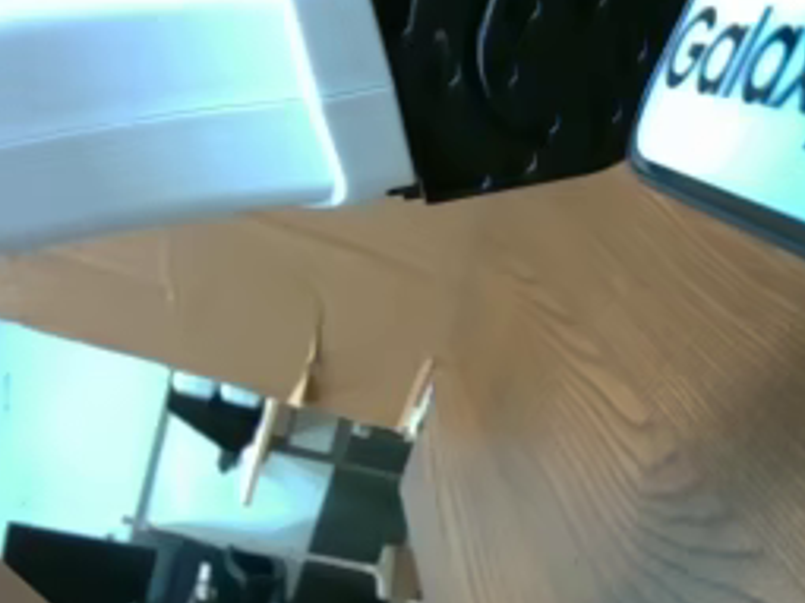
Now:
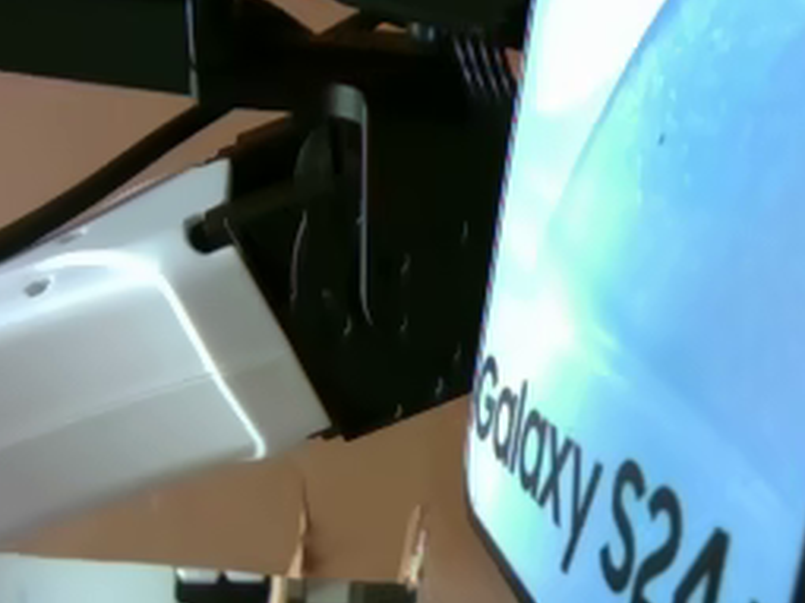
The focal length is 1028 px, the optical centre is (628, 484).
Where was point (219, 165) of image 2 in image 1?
out of view
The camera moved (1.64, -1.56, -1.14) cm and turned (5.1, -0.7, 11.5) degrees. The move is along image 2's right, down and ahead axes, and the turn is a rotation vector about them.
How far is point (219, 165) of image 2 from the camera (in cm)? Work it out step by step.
Match in image 1: out of view, so can't triangulate
Estimated depth ≈ 23.0 cm
